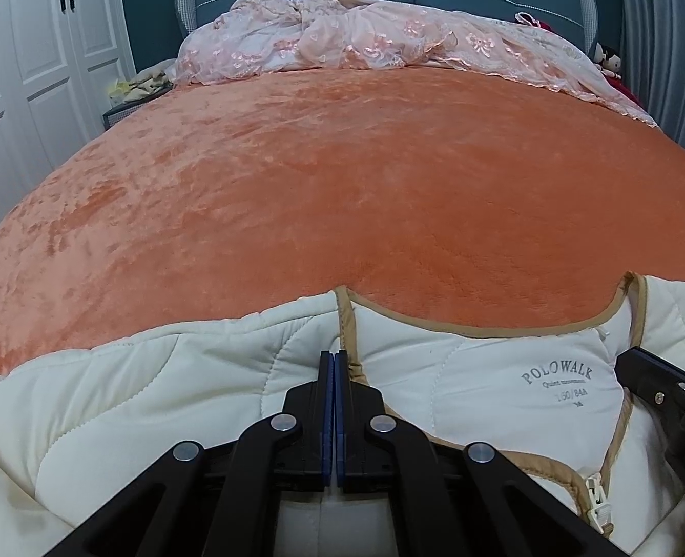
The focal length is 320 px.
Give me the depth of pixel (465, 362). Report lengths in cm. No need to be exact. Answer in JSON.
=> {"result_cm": 11}
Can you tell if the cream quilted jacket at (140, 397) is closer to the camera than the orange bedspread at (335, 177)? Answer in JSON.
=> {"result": true}
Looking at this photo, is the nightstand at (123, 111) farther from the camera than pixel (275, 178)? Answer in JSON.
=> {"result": true}
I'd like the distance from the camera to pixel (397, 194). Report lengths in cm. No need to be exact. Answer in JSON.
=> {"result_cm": 19}
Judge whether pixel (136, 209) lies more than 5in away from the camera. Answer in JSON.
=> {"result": true}
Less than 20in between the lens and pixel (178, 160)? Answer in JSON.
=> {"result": true}
